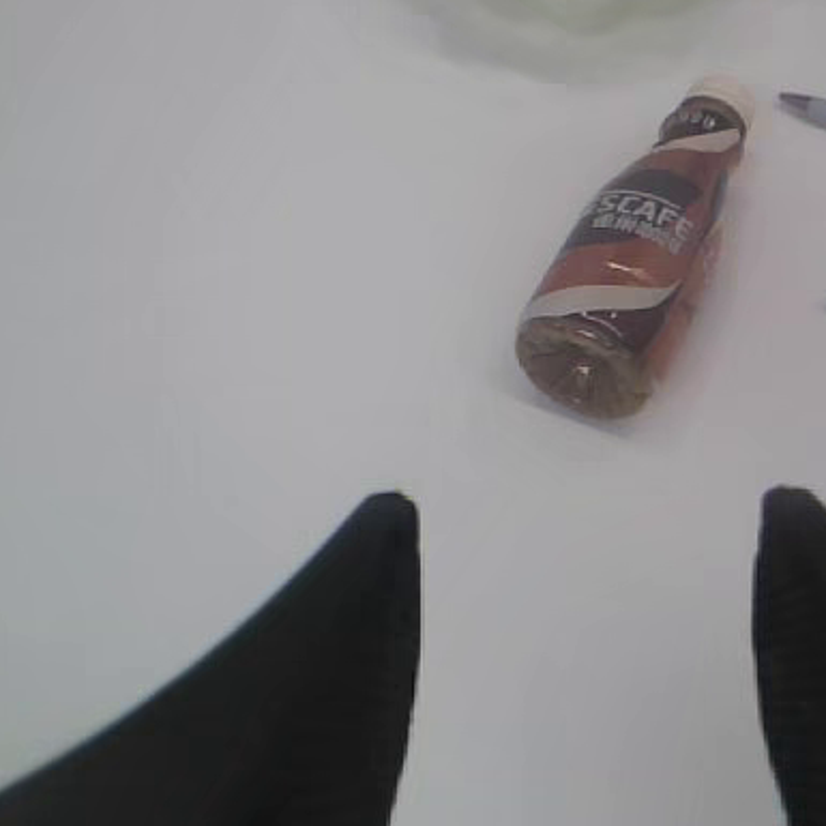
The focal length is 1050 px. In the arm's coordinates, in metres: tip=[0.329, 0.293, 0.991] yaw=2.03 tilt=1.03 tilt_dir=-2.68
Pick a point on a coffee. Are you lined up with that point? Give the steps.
Coffee: at (631, 260)
Going straight down, the gripper lands: below the picture
Gap right in the picture ≈ 0.017 m
Gap up in the picture ≈ 0.196 m
Picture right, in the arm's axes = (cos(yaw), sin(yaw)) = (cos(2.03), sin(2.03)) = (-0.443, 0.896)
Picture up, in the arm's axes = (-sin(yaw), cos(yaw)) = (-0.896, -0.443)
Move = gap right × picture right + gap up × picture up = 0.017 × (-0.443, 0.896) + 0.196 × (-0.896, -0.443) = (-0.183, -0.072) m
New position = tip + move = (0.329, 0.293) + (-0.183, -0.072) = (0.146, 0.221) m
Distance to move = √((-0.183)² + (-0.072)²) = 0.197 m
Lined up (within 0.02 m)? 0.197 ≥ 0.02, so no
